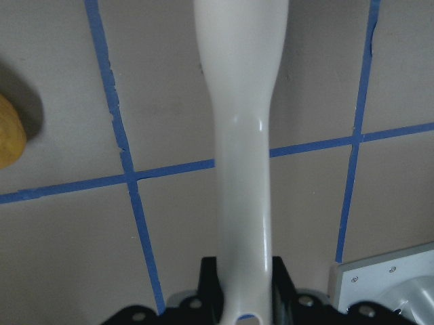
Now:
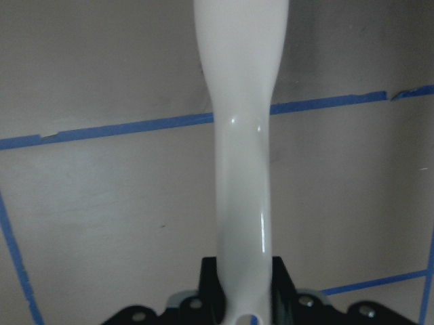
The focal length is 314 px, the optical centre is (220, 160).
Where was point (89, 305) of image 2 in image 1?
[181, 125]
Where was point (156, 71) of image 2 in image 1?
out of view
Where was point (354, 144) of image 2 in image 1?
out of view
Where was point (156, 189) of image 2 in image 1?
out of view
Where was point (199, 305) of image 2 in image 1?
on the gripper
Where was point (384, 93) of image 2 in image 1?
out of view
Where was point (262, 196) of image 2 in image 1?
moved
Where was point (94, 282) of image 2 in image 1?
[190, 93]
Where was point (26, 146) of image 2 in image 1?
out of view
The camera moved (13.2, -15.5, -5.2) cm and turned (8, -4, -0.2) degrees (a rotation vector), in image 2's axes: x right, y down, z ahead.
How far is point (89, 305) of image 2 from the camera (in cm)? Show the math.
Same point in image 1: (181, 125)
Lens distortion: small
Without the rotation = (181, 125) rotated by (-8, 4, 0.2) degrees = (203, 169)
Parallax in y = 169 - 305 = -136 px
Pixels from centre = 169 - 160 = 9 px
Depth = (focal length * move down - pixels from centre * move ahead) / parallax = (314 * (-15.5) - 9 * (-5.2)) / (-136) = (-4867 - (-46.8)) / (-136) = -4820.2 / (-136) = 35.4 cm
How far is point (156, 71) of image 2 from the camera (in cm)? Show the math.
Same point in image 1: out of view, so can't triangulate
Estimated depth ≈ 28.5 cm
